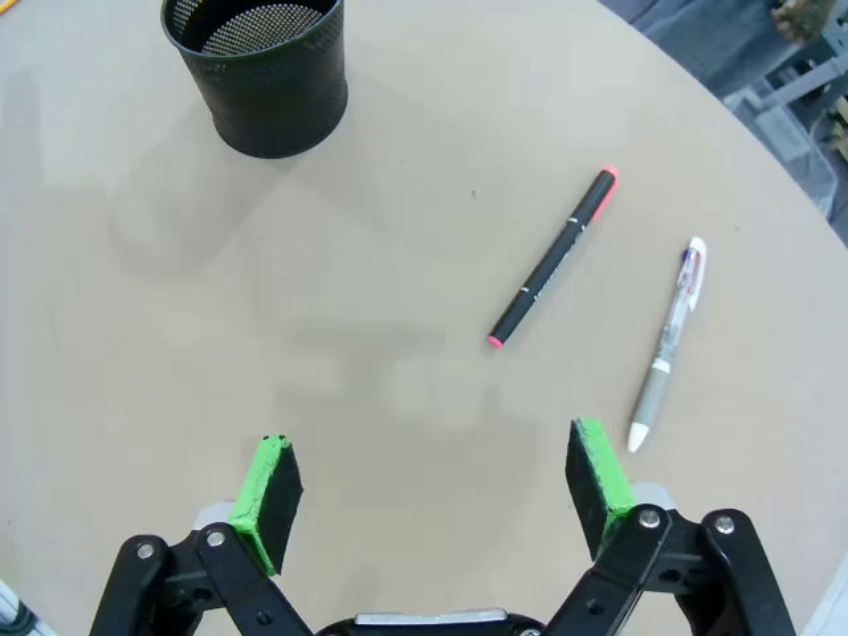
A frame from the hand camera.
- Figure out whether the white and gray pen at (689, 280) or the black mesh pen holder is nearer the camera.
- the black mesh pen holder
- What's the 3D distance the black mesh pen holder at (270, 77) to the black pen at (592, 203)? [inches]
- about 7.4 inches
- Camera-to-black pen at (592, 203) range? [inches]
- about 10.4 inches
